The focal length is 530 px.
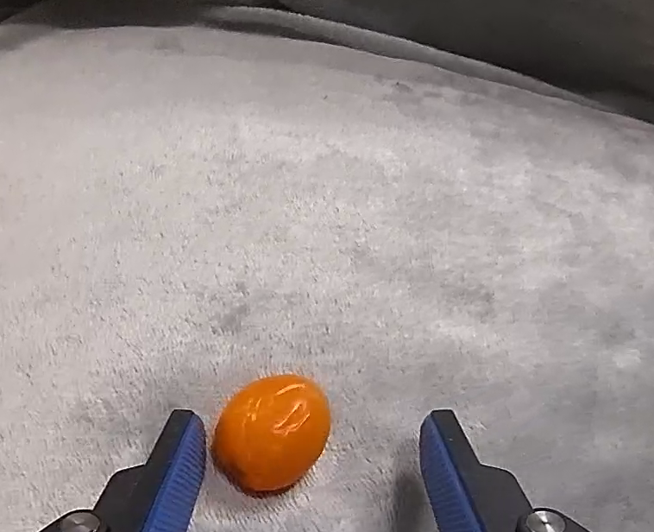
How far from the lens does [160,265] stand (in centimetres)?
14.9

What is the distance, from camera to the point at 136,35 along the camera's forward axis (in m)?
0.228

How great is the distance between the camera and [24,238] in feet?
0.475

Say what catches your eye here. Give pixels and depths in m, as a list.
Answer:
- grey cushion [323, 197]: 0.179 m
- small tangerine [273, 432]: 0.110 m

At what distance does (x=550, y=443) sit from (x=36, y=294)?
15.2cm

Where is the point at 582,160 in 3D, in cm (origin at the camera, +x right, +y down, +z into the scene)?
(12.4, -5.2, 23.3)

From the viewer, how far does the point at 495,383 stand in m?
0.146

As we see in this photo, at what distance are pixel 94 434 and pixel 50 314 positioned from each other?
0.126 ft

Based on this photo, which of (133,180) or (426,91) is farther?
(426,91)

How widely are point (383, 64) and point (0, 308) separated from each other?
0.665ft

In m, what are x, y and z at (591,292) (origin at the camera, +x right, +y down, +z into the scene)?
(0.097, 0.009, 0.178)

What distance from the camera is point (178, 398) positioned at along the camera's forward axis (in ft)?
0.406

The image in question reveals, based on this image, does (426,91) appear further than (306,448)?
Yes

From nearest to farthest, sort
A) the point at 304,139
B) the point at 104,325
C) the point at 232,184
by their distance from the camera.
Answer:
1. the point at 104,325
2. the point at 232,184
3. the point at 304,139

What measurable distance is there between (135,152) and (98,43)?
0.287 ft

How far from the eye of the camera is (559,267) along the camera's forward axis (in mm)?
182

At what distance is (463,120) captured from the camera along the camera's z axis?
22.9 cm

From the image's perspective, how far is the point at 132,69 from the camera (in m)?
0.209
